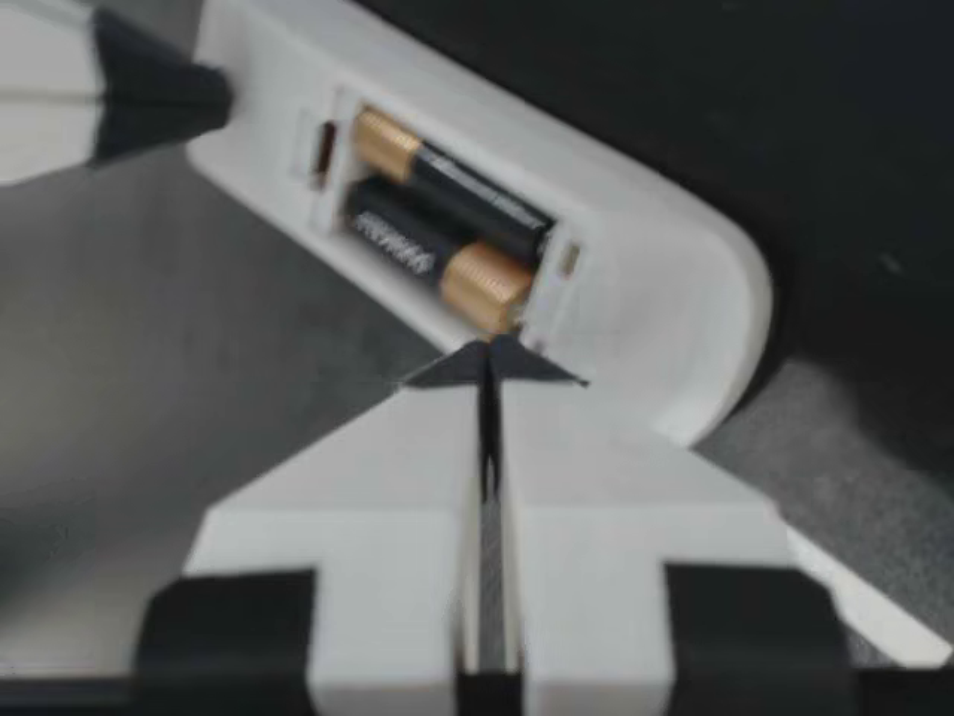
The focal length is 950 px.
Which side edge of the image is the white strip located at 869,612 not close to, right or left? Left.
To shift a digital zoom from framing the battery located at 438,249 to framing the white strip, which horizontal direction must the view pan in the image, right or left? Right.
